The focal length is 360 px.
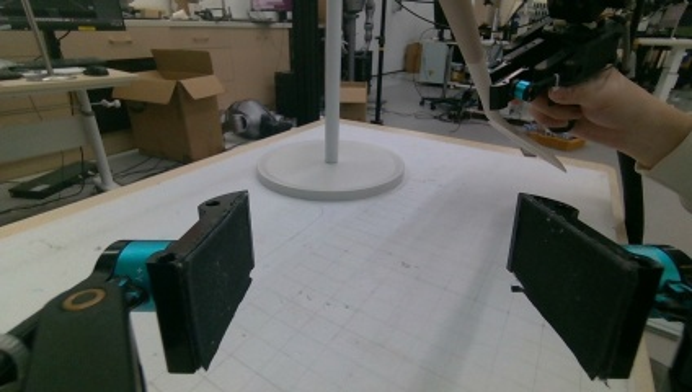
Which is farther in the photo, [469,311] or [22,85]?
[22,85]

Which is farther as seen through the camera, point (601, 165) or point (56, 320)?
point (601, 165)

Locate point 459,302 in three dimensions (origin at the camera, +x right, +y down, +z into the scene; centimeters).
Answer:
(8.6, 8.2, 27.0)

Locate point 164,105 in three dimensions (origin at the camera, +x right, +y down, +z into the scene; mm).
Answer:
(-1088, -541, 2105)

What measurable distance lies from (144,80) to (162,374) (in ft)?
7.446

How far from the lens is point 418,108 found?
3722 millimetres

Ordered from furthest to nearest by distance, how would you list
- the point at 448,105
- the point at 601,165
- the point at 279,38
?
the point at 448,105 → the point at 279,38 → the point at 601,165

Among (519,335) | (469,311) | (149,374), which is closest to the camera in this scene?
(149,374)

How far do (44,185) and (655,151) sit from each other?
91.58 inches

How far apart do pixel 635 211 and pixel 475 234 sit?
0.702 feet

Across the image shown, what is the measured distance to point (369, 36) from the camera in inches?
140.00

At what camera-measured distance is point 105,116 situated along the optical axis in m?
2.227

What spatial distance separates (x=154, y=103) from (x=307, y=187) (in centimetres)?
211.0

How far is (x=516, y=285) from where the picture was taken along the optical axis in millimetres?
286

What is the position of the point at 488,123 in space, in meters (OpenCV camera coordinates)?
(1.295, -0.661, 3.213)

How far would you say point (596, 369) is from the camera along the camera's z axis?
0.069 m

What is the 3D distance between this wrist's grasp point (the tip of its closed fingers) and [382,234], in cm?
24.8

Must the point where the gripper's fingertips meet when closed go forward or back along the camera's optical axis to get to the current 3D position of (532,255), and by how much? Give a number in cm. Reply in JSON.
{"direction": "back", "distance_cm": 2.1}

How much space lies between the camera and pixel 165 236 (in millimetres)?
348

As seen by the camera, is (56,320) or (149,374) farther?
(149,374)

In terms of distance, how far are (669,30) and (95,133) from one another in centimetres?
610.4

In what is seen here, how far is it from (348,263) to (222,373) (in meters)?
0.135

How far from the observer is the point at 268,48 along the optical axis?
323.6 centimetres

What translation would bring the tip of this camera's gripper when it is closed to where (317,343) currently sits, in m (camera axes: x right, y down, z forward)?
(-0.029, 0.090, 0.120)

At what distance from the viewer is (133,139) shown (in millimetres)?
2405

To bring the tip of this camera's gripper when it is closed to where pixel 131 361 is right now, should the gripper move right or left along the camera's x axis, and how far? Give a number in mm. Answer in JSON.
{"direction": "left", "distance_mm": 39}

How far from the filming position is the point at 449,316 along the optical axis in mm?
258
